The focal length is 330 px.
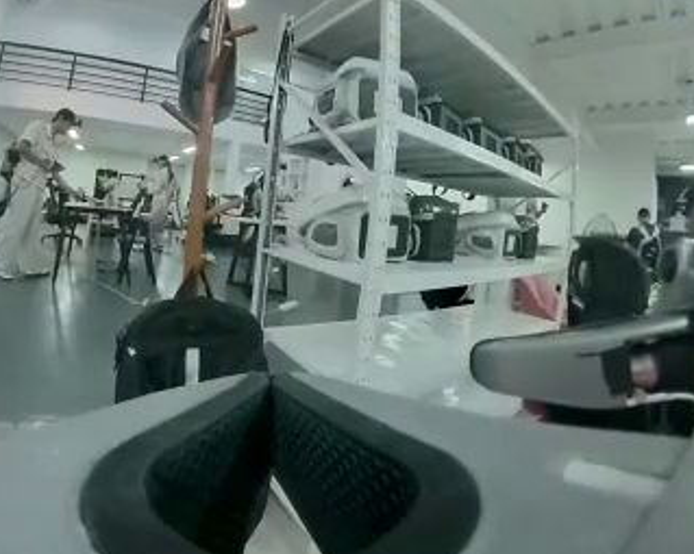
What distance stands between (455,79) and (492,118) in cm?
61.0

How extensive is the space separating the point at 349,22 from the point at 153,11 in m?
6.586

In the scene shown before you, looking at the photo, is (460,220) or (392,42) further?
(460,220)

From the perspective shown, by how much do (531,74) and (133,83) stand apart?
6.362m

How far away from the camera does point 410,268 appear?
41.60 inches

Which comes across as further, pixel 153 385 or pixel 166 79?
pixel 166 79

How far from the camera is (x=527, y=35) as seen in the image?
2409 millimetres

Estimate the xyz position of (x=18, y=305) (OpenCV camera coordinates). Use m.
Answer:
(-2.284, 0.320, 1.640)

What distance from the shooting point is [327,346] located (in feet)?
4.424

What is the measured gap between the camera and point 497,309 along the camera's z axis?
2.532 m

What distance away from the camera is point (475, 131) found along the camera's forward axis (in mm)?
1304

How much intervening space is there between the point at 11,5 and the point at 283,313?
23.596ft

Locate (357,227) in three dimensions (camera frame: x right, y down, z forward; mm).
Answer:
(36, -154, 1020)

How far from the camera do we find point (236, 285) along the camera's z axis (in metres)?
3.321

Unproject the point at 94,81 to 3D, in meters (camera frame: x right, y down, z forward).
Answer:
(-4.497, -3.493, 4.113)

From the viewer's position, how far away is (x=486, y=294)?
2.679 meters

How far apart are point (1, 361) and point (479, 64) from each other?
2.626 metres

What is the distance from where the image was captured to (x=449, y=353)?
1510 mm

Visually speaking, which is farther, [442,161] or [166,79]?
[166,79]

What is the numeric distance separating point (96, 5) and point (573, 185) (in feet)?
25.154

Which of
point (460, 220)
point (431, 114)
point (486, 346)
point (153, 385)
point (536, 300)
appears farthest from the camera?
point (536, 300)

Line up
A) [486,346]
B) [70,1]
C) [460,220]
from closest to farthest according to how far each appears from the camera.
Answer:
[486,346] < [460,220] < [70,1]

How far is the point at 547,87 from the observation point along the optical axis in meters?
3.057
